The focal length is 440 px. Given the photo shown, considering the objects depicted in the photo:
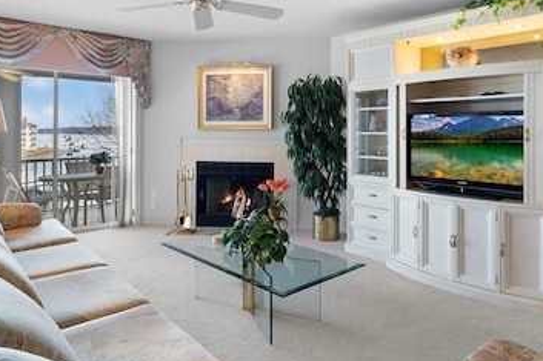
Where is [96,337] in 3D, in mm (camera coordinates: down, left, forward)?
(582, 659, 1755)

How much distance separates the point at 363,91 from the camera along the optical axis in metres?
4.11

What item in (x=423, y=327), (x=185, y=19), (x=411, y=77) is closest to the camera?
(x=423, y=327)

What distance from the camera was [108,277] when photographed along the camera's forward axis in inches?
94.0

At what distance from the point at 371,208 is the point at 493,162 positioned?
4.19ft

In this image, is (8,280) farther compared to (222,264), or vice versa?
(222,264)

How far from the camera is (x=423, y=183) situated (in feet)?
12.0

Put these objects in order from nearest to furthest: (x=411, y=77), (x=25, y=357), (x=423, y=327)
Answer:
(x=25, y=357)
(x=423, y=327)
(x=411, y=77)

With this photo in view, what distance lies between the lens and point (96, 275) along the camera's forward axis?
240 centimetres

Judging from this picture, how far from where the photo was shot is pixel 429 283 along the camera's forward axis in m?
3.47

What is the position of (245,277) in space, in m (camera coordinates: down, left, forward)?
(0.54, 0.14, 2.60)

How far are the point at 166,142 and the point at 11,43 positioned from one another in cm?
197

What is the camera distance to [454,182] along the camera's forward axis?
342cm

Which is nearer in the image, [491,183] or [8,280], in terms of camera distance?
[8,280]

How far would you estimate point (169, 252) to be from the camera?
441 centimetres

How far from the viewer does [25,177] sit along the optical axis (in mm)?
5053

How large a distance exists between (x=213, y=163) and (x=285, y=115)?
46.8 inches

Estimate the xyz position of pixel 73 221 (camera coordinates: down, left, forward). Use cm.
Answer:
(46, 234, 534)

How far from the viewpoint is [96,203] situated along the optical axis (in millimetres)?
5515

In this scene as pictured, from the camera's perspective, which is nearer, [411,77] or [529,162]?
[529,162]

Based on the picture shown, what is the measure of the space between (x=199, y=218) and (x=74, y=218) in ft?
4.78

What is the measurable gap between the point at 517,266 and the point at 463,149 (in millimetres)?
905

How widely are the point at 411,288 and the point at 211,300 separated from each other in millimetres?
1511
